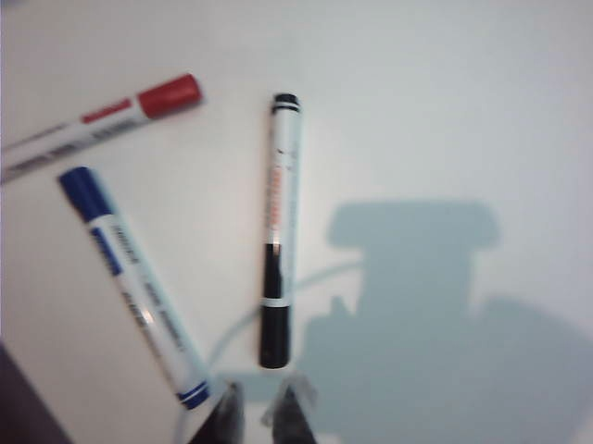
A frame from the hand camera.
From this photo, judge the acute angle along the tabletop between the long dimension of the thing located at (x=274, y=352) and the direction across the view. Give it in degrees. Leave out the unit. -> 88
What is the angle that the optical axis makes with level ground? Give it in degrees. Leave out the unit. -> 85
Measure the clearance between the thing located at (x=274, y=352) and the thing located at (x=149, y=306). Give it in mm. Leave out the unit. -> 30
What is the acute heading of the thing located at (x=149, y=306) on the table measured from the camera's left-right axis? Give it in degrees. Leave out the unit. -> 59
